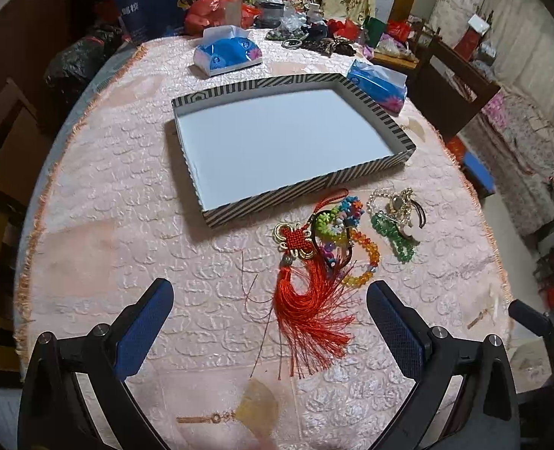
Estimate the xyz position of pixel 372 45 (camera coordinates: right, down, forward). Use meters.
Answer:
(0.859, -1.562, 1.461)

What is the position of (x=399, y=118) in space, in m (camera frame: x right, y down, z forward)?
(0.260, -0.222, 0.402)

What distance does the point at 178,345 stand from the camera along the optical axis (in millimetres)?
194

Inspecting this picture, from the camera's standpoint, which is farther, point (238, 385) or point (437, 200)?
point (437, 200)

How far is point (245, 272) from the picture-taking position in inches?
9.34

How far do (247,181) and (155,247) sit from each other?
0.137 meters

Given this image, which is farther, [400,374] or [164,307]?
[400,374]

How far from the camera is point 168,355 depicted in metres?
0.187

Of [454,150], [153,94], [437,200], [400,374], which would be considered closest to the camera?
[400,374]

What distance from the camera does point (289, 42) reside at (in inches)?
20.61

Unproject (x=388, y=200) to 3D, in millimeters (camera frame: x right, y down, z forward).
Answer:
(156, -34, 299)

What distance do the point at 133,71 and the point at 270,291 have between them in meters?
0.608

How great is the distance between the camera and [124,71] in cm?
41.3

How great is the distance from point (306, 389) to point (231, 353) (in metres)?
0.083

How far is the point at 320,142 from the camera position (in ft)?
1.089

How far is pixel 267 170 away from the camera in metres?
0.296

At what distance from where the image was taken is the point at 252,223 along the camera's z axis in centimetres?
26.2

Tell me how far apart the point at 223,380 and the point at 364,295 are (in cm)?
17.2

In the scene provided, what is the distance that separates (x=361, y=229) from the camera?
274 mm

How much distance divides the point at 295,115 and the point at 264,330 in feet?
1.049

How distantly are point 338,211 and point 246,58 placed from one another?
397 millimetres

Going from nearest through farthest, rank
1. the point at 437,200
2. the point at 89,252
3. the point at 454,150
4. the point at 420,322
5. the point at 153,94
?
the point at 420,322, the point at 89,252, the point at 437,200, the point at 153,94, the point at 454,150

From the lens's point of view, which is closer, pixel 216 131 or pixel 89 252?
pixel 89 252
